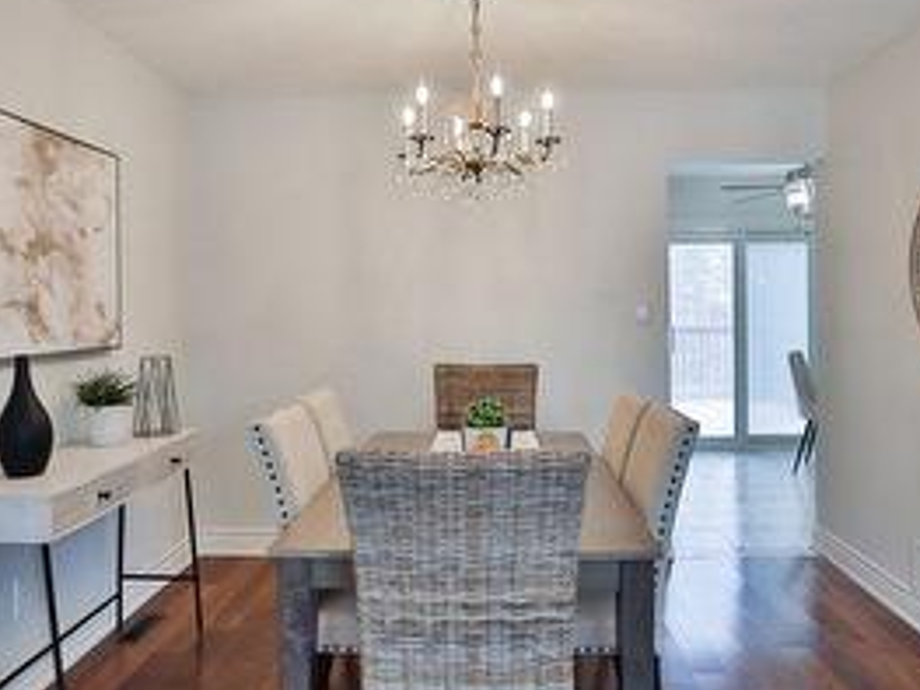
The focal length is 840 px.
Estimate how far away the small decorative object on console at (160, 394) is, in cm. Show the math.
Endpoints: (153, 352), (157, 437)
Physical size ≈ 34.7 cm
Size in pixels = √((157 − 153)² + (437 − 352)²) = 85 px
Depth = focal length × physical size ÷ size in pixels = 840 × 34.7 ÷ 85 = 342.9 cm
